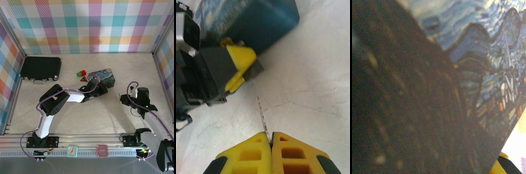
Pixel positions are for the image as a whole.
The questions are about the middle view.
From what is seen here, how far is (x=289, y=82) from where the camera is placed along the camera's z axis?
0.20 meters

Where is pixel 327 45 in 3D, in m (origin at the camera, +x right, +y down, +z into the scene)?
(0.079, -0.051, 0.170)

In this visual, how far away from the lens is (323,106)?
0.16 m

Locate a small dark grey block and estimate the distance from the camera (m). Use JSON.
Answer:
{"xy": [253, 71], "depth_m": 0.200}

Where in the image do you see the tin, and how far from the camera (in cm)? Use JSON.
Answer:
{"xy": [260, 21], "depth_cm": 17.9}

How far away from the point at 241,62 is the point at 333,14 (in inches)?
5.04

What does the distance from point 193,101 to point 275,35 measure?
0.459 feet

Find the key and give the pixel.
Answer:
(262, 117)

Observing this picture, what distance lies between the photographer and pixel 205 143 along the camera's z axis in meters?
0.33

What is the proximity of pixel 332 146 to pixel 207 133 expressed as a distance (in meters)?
0.28

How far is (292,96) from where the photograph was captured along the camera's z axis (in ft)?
0.63

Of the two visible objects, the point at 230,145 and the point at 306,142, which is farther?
the point at 230,145

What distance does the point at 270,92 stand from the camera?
22.1cm

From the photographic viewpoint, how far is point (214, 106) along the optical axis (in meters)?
0.33

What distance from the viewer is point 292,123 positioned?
0.19 m

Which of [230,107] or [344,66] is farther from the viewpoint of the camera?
[230,107]

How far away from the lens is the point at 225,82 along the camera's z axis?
0.576ft

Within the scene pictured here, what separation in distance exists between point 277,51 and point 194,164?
0.34 metres

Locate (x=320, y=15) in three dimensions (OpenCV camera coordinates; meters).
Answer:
(0.075, -0.093, 0.183)

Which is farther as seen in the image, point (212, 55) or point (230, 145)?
point (230, 145)
